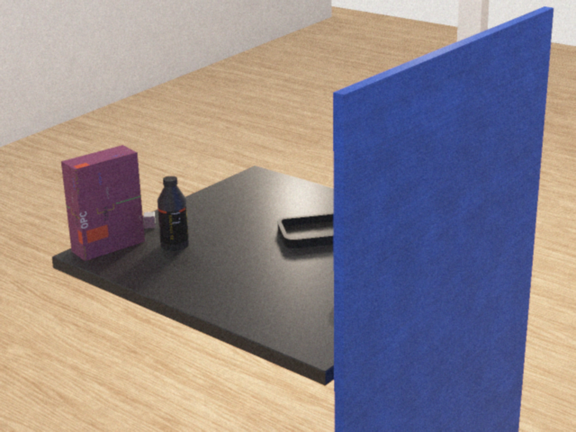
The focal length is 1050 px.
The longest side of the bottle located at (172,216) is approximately 0.16 m.
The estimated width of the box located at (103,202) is 0.15 m.
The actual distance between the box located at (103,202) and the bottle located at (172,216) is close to 0.14 m.
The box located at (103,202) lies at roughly 2.15 m from the camera.
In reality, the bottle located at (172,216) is 0.06 m wide.
